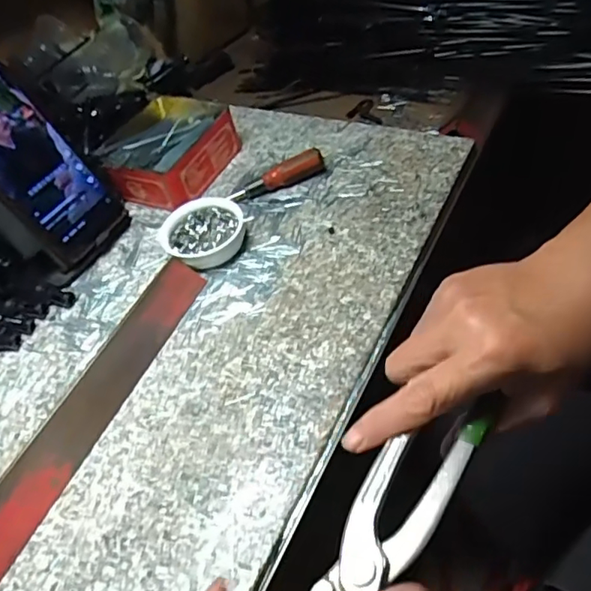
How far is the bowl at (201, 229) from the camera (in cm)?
49.7
